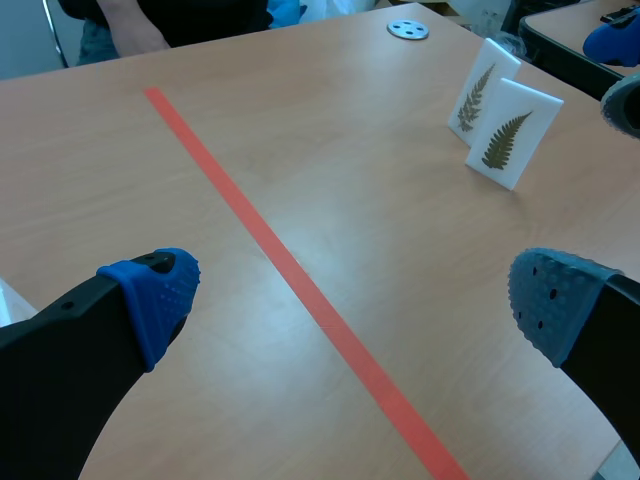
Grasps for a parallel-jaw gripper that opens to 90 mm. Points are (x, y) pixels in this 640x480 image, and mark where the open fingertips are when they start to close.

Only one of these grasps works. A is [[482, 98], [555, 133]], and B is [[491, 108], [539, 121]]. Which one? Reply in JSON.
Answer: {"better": "A", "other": "finger_hits_object"}

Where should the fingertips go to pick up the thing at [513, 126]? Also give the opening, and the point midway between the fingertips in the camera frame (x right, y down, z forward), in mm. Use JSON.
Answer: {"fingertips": [[482, 96], [553, 138]], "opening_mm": 83, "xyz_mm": [193, -131, 390]}

